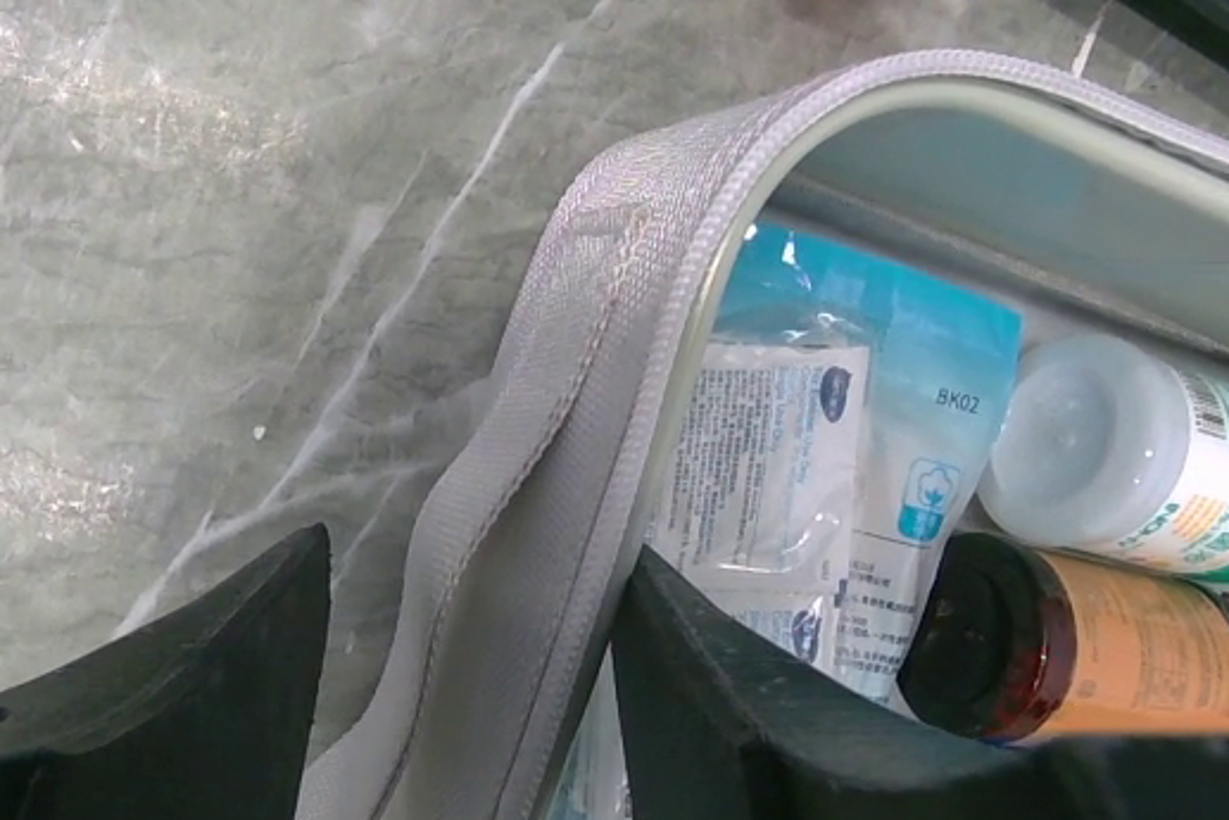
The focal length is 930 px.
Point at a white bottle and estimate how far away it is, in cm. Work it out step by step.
Location: (1130, 459)
Endpoints: (1119, 556), (1165, 362)
Span in pixels = √((1165 − 1119)² + (556 − 362)²) = 199 px
Actual span ≈ 4.1 cm
Distance from the camera = focal length × actual span / span in pixels = 930 × 4.1 / 199 = 19.2 cm
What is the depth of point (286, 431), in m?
0.191
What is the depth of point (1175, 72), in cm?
22.2
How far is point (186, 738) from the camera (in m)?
0.084
